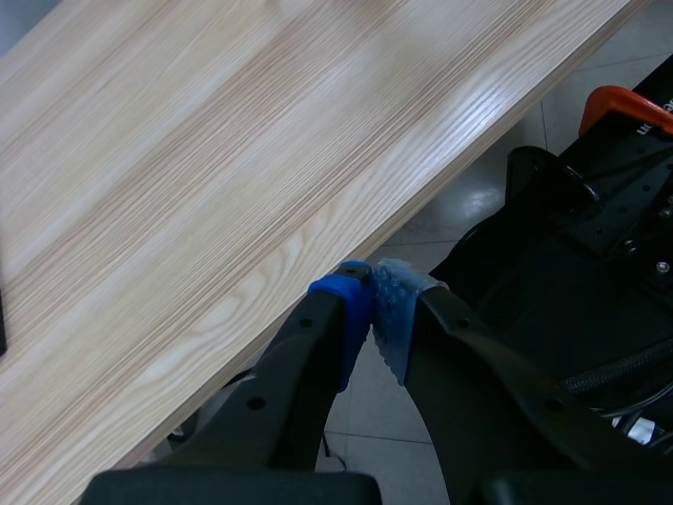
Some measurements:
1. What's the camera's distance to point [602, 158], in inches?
around 16.4 in
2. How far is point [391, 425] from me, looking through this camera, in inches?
around 34.8 in
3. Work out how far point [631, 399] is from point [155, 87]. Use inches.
around 18.8 in
